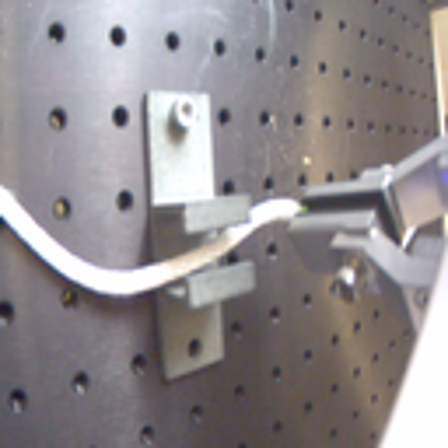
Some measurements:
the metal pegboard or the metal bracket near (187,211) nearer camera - The metal bracket
